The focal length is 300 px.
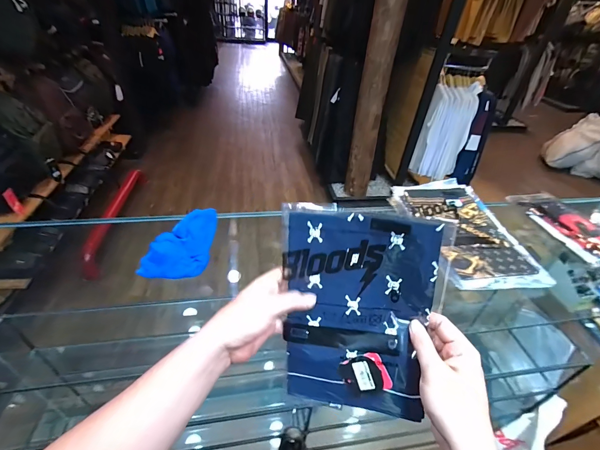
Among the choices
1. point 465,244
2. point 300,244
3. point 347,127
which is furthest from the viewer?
point 347,127

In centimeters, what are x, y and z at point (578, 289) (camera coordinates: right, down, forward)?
(109.0, 25.2, 116.5)

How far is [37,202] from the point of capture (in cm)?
183.7

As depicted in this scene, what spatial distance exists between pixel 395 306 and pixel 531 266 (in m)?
0.444

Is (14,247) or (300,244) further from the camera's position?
(14,247)

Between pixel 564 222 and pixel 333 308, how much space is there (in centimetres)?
87.6

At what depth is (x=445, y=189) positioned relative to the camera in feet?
2.712

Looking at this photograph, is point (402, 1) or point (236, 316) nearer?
point (236, 316)

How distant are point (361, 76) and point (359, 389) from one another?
8.463 ft

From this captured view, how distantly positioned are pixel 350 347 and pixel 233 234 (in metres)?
2.325

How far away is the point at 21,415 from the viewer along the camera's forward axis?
108.1cm

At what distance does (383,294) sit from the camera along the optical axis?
1.335ft

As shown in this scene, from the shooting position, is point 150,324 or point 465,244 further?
point 150,324

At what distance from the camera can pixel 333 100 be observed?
271.0 cm

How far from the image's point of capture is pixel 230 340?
34.6cm

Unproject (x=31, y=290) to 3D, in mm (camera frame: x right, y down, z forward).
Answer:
(-1633, 398, 1822)

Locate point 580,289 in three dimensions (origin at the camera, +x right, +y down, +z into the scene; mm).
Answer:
(1096, 251, 1164)

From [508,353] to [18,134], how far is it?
2775mm

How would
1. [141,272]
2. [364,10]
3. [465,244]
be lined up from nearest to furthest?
[141,272] < [465,244] < [364,10]

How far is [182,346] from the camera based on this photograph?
1.144 feet

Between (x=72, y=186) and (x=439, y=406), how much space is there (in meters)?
2.834

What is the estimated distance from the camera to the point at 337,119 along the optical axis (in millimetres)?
2758

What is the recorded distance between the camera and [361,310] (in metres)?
0.414
